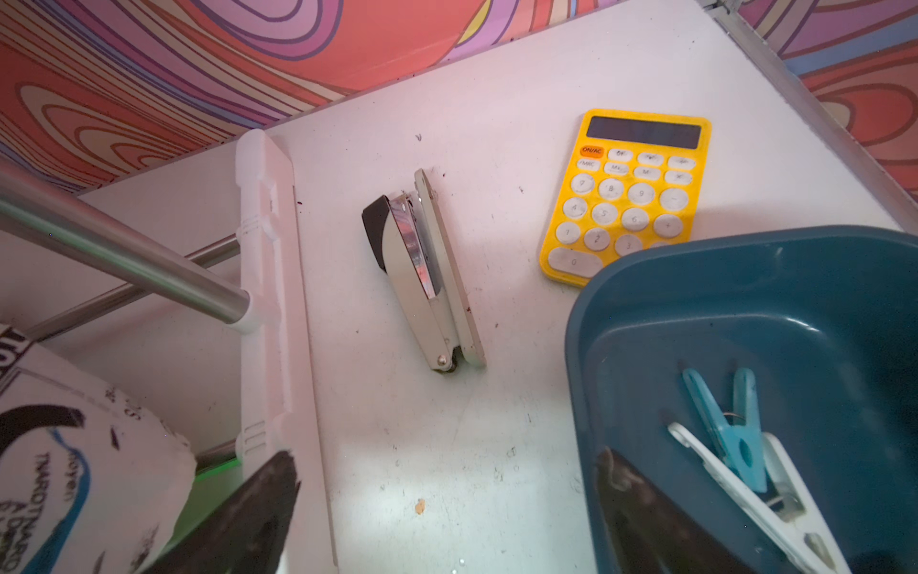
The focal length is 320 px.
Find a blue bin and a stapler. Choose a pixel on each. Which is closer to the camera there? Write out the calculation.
Blue bin: pixel (798, 305), depth ≈ 17.8 cm
Stapler: pixel (403, 222), depth ≈ 25.0 cm
Depths: 17.8 < 25.0
Closer to the camera: blue bin
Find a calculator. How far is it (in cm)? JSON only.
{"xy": [626, 206], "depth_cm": 22.5}
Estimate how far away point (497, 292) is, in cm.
23.8
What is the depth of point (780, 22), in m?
0.309
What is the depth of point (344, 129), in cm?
35.4
